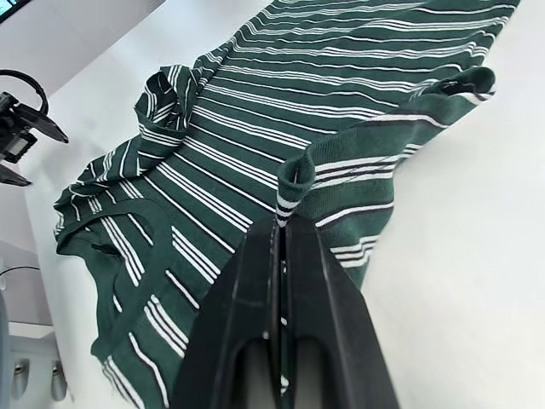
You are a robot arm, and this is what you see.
- how far away is pixel 433,323 from the camera in this shot
Measure in centimetres.
- 11.9 cm
- is pixel 504,320 behind pixel 185,336 depth-wise
- no
- I want the one farther from the camera, pixel 36,230 or pixel 339,43.
- pixel 36,230
- Less than 80 cm from the camera: is that where pixel 289,31 is?
- yes
